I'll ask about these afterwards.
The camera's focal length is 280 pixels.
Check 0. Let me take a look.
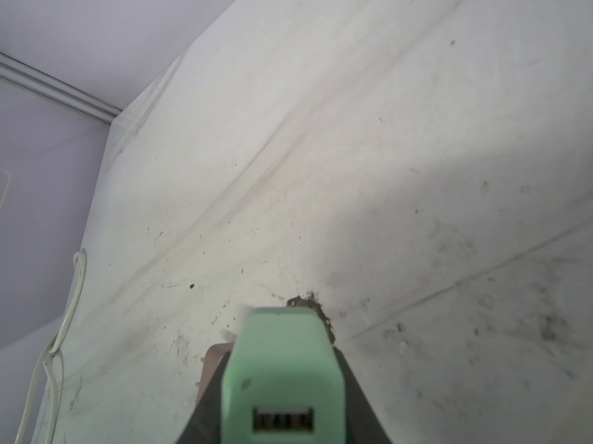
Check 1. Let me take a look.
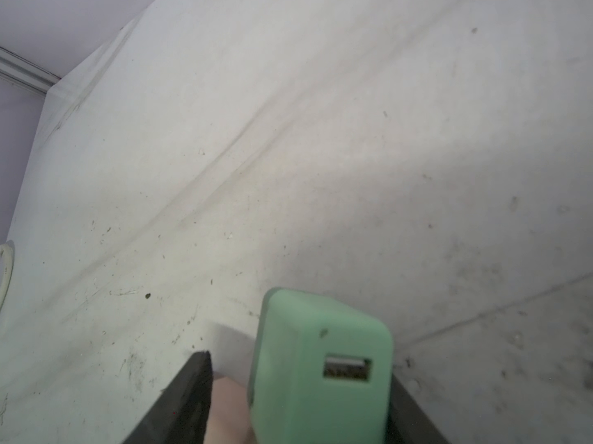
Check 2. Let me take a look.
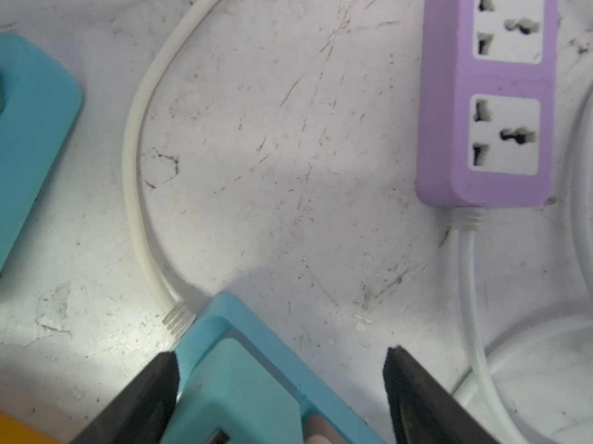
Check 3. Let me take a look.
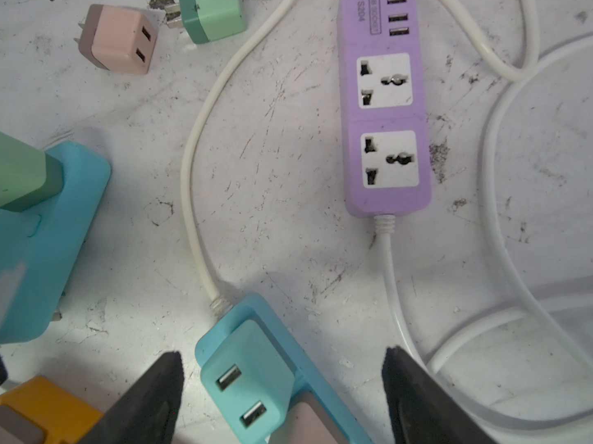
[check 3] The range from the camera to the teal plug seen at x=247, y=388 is 5.1 inches.
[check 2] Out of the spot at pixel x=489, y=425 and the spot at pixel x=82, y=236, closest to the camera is the spot at pixel x=82, y=236.
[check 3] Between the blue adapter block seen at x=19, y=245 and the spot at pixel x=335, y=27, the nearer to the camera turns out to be the blue adapter block seen at x=19, y=245.
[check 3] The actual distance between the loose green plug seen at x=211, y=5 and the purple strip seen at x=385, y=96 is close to 5.7 inches.
